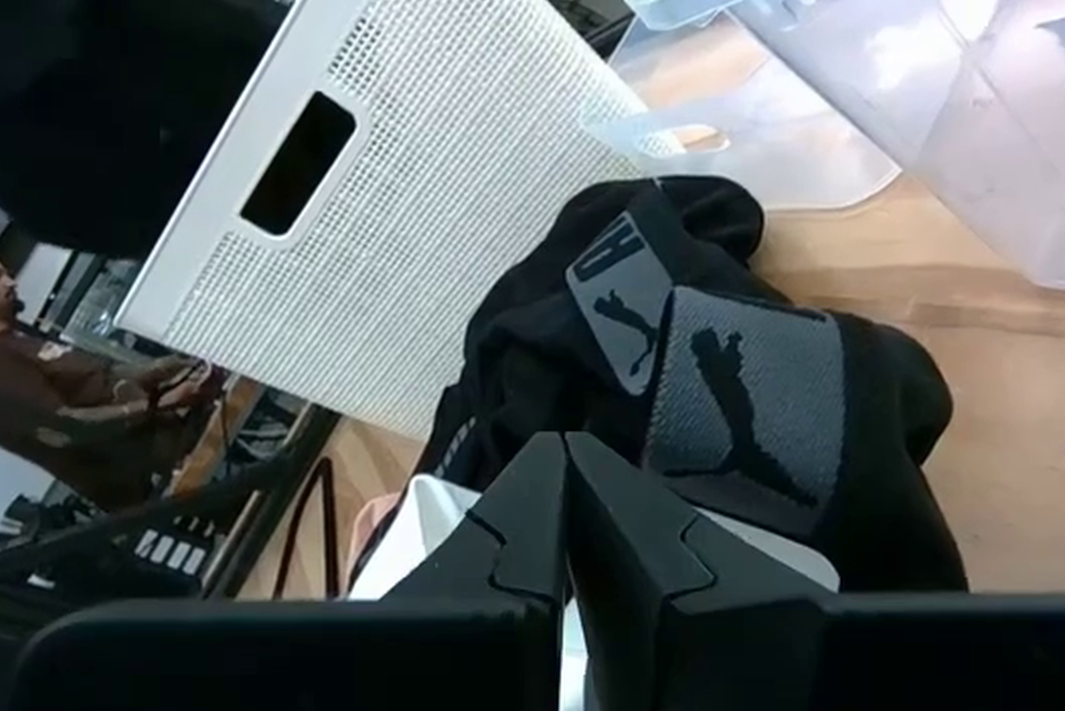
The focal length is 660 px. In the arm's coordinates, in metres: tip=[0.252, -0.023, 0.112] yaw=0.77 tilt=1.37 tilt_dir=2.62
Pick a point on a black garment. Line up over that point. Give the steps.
Black garment: pixel (719, 379)
Where the gripper would land: (975, 675)
Offset right in the picture ≈ 0.023 m, ignoring height (the point only appears left of the landing spot because of the viewpoint)
Offset up in the picture ≈ 0.010 m
Picture right, in the arm's axes = (cos(yaw), sin(yaw)) = (cos(0.77), sin(0.77)) = (0.718, 0.696)
Picture up, in the arm's axes = (-sin(yaw), cos(yaw)) = (-0.696, 0.718)
Move = offset right · picture right + offset up · picture up = 0.023 · (0.718, 0.696) + 0.010 · (-0.696, 0.718) = (0.010, 0.023) m
Target = tip + move = (0.252, -0.023) + (0.010, 0.023) = (0.262, 0.000) m
Distance to move = √(0.010² + 0.023²) = 0.025 m
Lined up already (within 0.02 m)? 0.025 ≥ 0.02, so no
